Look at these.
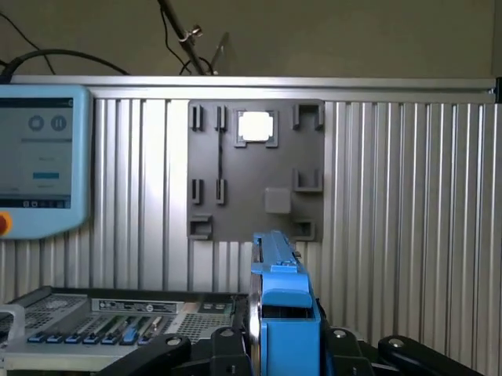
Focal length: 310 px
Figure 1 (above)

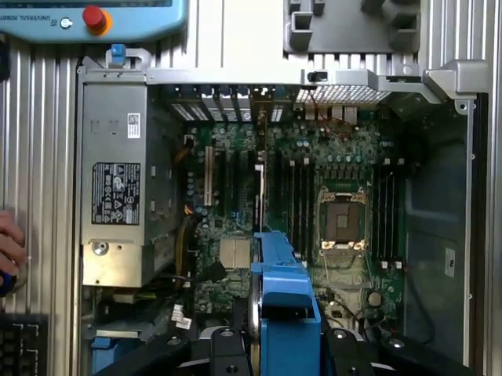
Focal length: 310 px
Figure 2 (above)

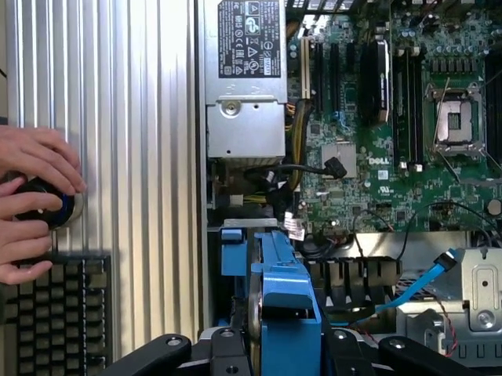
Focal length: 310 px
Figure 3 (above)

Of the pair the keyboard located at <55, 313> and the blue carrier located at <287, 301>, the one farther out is the keyboard.
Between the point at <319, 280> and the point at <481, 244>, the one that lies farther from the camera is the point at <481, 244>.
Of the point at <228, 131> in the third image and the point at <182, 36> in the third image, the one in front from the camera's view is the point at <228, 131> in the third image.
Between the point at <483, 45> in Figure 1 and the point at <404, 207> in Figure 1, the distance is 127.3 cm.
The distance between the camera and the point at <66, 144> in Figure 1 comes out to 44.8 cm.
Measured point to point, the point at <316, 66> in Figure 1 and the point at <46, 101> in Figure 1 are 110.7 cm apart.
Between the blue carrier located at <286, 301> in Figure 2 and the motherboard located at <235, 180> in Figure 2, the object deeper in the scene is the motherboard.
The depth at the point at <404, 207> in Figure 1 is 46.9 cm.
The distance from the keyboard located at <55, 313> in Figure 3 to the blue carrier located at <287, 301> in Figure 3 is 39.3 cm.
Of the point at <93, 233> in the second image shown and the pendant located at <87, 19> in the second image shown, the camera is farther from the pendant located at <87, 19> in the second image shown.
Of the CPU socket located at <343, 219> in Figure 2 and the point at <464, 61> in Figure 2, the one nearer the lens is the point at <464, 61> in Figure 2.
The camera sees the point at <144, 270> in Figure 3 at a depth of 41.8 cm.
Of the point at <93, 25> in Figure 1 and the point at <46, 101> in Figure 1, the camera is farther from the point at <93, 25> in Figure 1.
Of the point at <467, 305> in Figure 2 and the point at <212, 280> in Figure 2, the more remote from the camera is the point at <212, 280> in Figure 2.
